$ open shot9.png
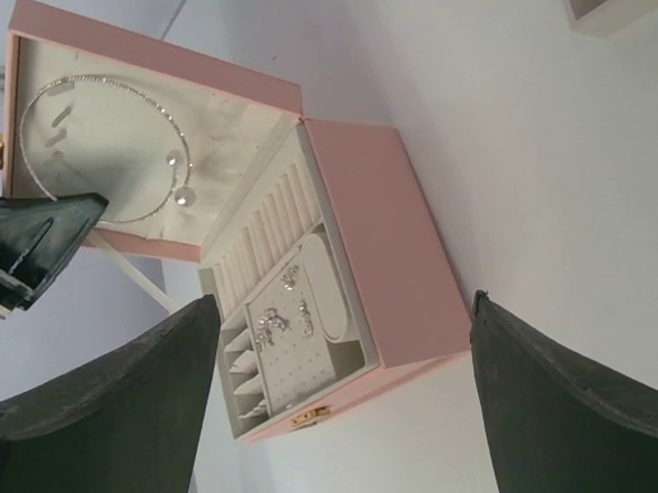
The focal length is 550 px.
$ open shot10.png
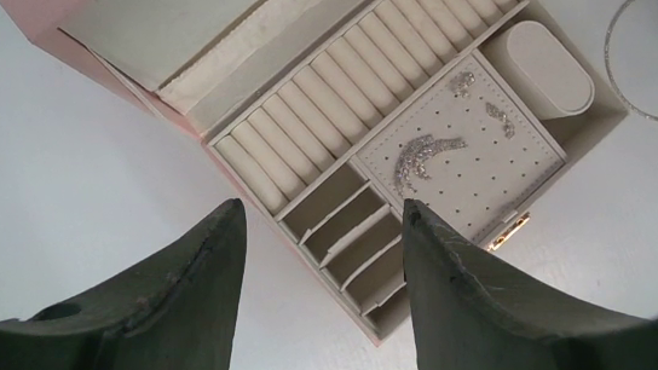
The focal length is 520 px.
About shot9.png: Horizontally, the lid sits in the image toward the left.
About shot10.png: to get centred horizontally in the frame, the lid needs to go left.
